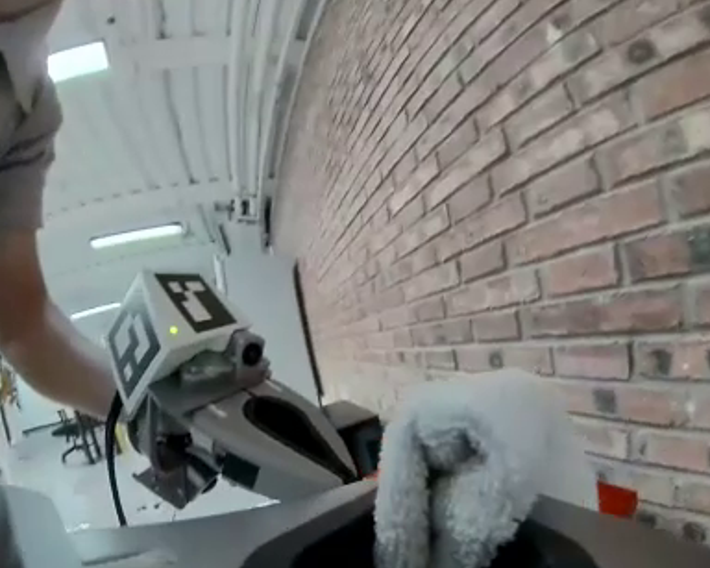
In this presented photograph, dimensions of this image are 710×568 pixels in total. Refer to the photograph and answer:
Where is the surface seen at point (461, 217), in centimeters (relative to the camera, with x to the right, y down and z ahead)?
(19.7, -13.4, 51.4)

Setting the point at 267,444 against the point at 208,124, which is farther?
the point at 208,124

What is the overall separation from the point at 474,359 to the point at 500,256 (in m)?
0.22

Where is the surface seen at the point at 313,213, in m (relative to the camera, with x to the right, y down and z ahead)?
(-0.243, -0.404, 1.673)

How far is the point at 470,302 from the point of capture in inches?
19.89

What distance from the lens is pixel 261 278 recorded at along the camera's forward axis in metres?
2.26

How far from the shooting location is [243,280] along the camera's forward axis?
2189 millimetres

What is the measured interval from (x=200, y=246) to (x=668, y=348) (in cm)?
586.2

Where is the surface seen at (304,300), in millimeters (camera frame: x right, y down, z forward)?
(-415, 130, 2339)

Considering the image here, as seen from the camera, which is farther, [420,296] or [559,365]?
[420,296]

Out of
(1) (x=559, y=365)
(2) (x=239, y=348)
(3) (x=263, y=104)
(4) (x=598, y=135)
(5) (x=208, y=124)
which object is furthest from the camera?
(5) (x=208, y=124)

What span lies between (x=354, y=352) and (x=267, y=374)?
106.3cm

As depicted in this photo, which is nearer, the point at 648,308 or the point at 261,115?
the point at 648,308

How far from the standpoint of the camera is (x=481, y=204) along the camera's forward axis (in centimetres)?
46.0

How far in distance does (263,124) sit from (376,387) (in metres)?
2.28

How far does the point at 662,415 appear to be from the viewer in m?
0.17

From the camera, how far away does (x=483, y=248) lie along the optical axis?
1.522 ft

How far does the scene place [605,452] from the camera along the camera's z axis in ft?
0.78

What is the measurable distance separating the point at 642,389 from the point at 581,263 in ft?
0.60

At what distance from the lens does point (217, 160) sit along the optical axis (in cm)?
321.4

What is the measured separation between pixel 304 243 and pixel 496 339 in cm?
170.8

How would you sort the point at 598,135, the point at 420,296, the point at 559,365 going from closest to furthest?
the point at 598,135 < the point at 559,365 < the point at 420,296

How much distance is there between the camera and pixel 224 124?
2.69m
